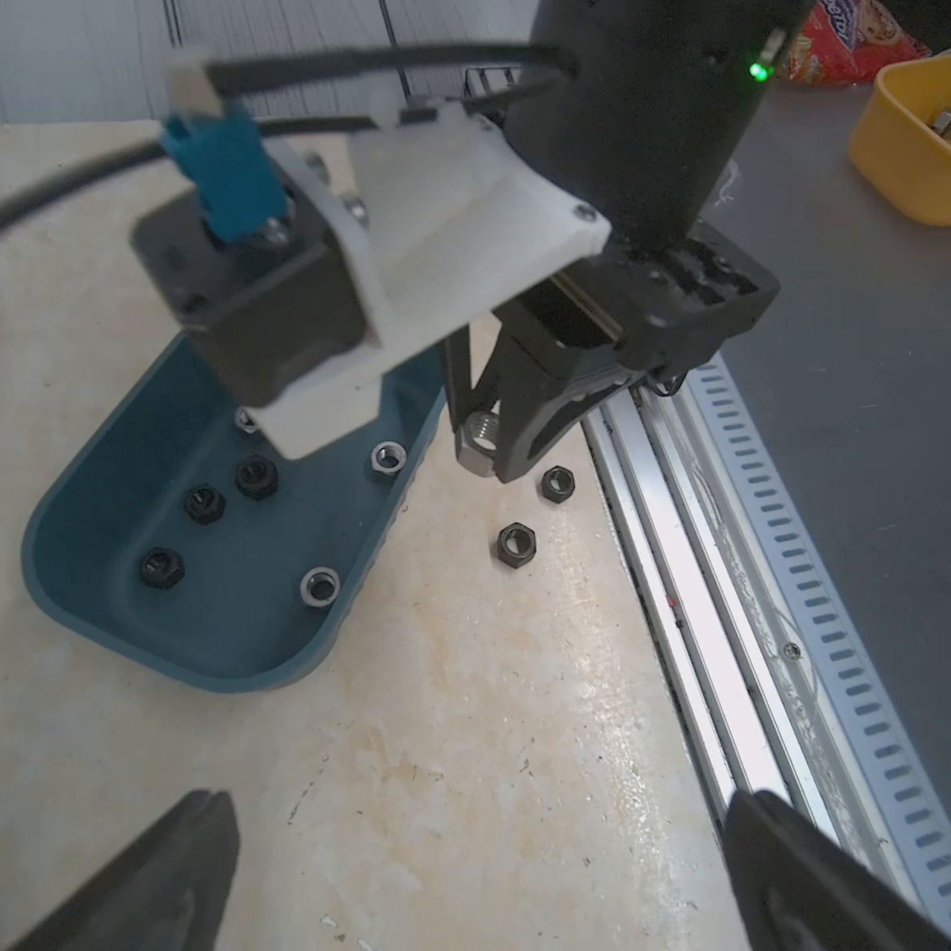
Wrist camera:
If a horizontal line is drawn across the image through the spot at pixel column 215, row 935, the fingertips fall above it.
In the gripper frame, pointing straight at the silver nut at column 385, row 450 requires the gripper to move down.
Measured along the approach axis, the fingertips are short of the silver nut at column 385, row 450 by 27.4 centimetres.
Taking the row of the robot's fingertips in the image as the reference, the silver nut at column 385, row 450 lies above it.
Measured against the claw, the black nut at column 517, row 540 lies right.
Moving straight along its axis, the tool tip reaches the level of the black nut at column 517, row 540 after 23.8 centimetres.
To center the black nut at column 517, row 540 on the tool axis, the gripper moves 3.5 centimetres right and 8.9 centimetres down.
